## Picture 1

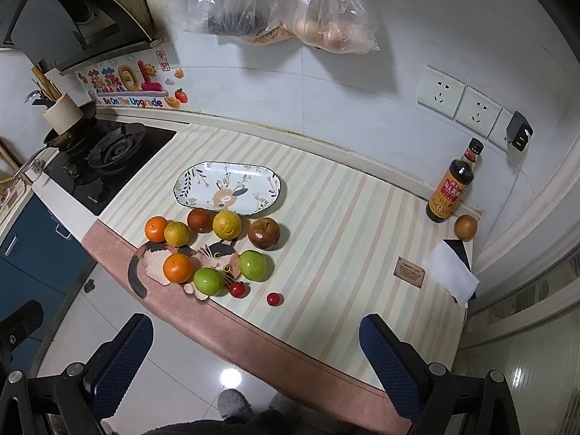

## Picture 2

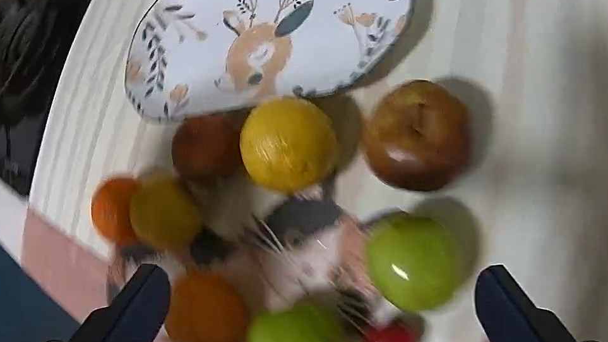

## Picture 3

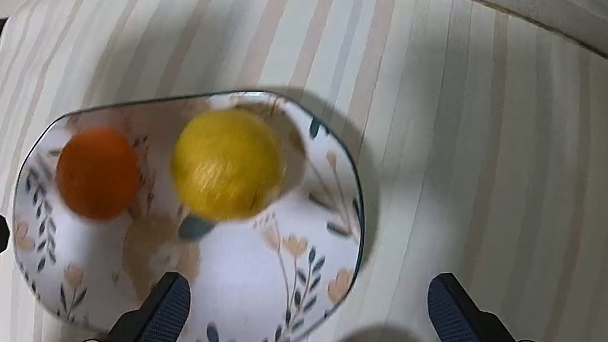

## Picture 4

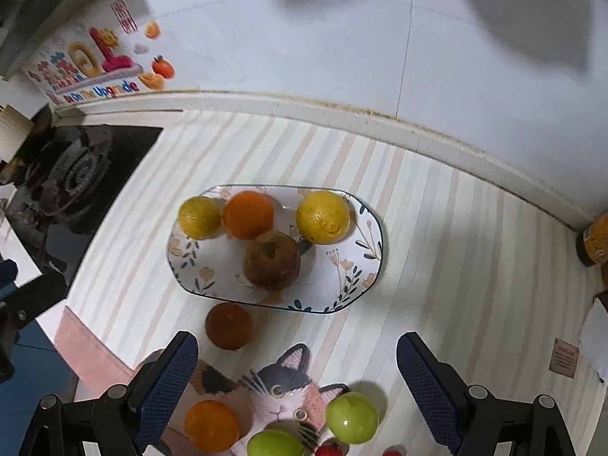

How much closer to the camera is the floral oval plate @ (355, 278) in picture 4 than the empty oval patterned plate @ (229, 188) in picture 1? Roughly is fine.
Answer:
12in
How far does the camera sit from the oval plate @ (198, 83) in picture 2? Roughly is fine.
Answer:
13in
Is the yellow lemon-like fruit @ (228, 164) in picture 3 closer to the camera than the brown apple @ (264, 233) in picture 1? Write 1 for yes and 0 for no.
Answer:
1
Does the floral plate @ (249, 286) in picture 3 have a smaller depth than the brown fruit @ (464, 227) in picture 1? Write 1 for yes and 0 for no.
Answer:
1
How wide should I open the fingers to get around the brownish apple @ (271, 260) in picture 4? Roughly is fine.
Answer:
2in
